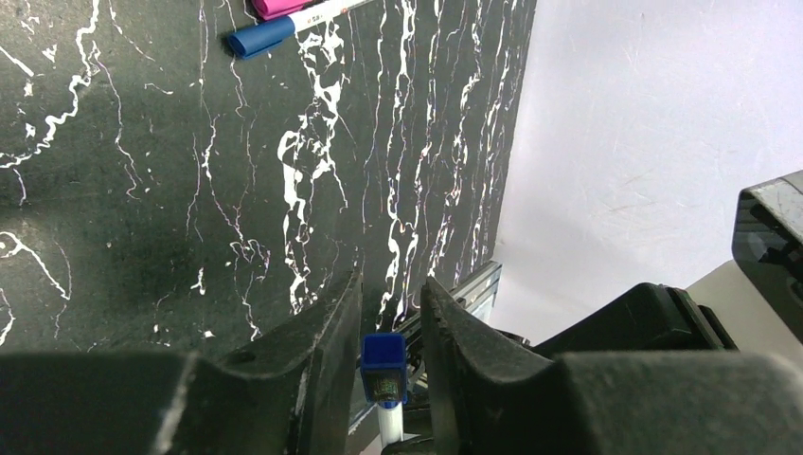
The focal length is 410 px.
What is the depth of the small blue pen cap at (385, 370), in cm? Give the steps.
Actual size ≈ 1.3 cm
Endpoints: (361, 370), (406, 370)
Apparent size = 406 - 361 = 45 px
Distance from the camera = focal length * actual size / apparent size = 410 * 1.3 / 45 = 11.8 cm
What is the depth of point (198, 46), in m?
0.195
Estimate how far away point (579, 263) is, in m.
0.727
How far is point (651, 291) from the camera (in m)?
0.149
